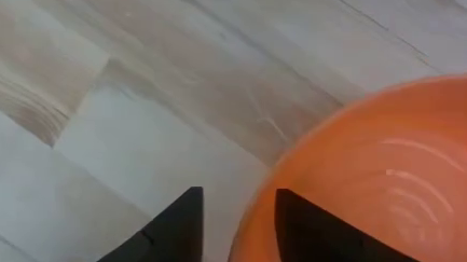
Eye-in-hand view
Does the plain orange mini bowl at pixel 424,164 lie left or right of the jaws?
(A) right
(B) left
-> (A)
